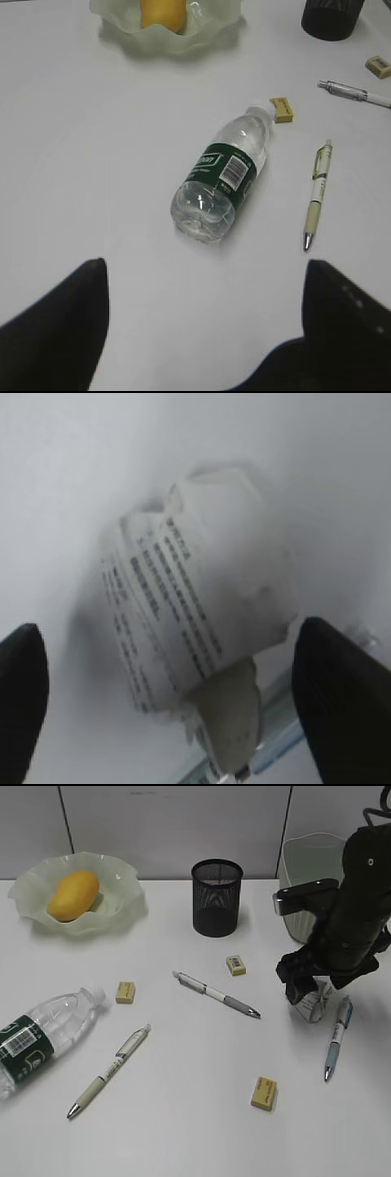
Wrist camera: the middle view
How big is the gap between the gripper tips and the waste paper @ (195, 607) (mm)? 15
